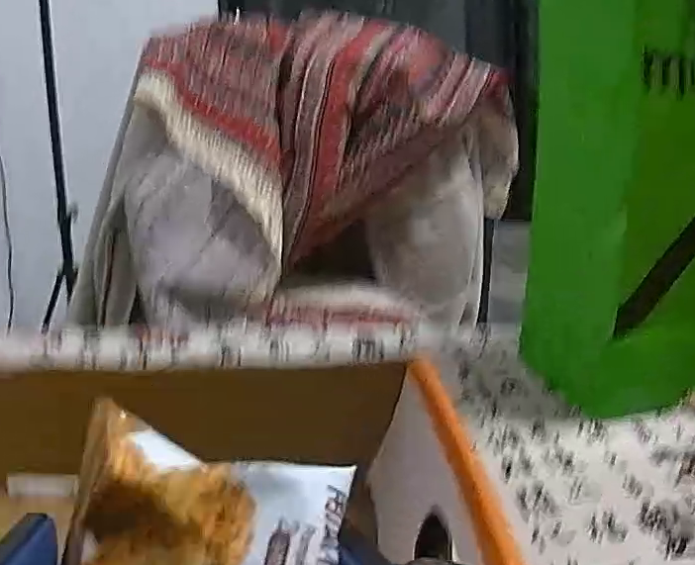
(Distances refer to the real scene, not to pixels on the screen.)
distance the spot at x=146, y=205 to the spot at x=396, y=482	77.0 centimetres
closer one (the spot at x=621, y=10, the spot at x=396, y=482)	the spot at x=396, y=482
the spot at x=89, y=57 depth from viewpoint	152.2 centimetres
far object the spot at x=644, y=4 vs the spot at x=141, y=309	the spot at x=141, y=309
